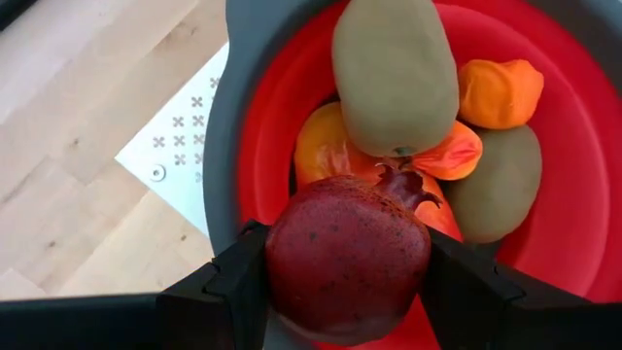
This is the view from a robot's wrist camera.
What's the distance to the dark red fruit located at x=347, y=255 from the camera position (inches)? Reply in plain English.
Seen from the camera, the dark red fruit located at x=347, y=255 lies at a depth of 3.1 inches.
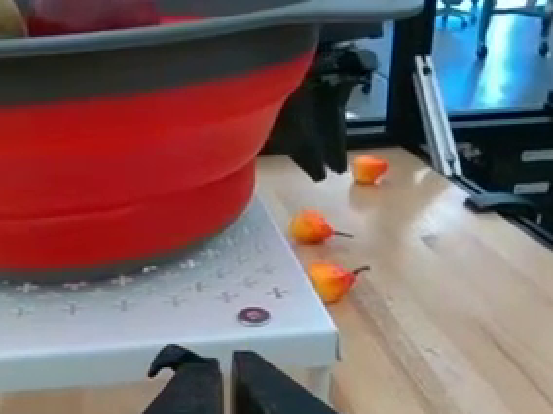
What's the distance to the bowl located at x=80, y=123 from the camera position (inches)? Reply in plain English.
Seen from the camera, the bowl located at x=80, y=123 lies at a depth of 6.2 inches.
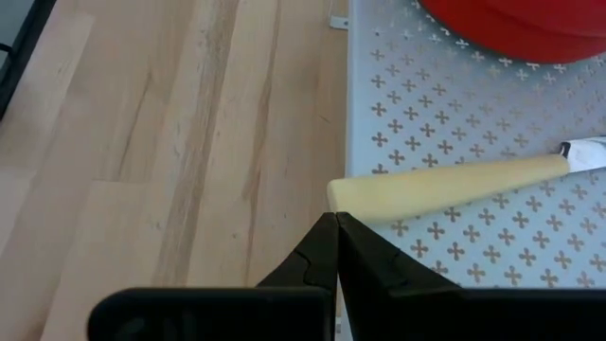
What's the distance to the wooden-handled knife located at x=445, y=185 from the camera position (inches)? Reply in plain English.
Seen from the camera, the wooden-handled knife located at x=445, y=185 lies at a depth of 5.0 inches.
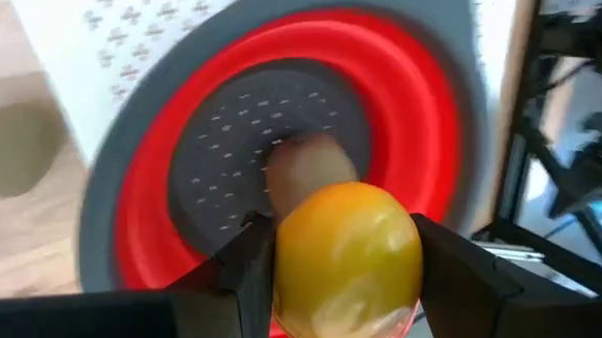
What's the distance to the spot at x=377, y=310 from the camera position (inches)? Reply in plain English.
Seen from the camera, the spot at x=377, y=310 lies at a depth of 3.3 inches.
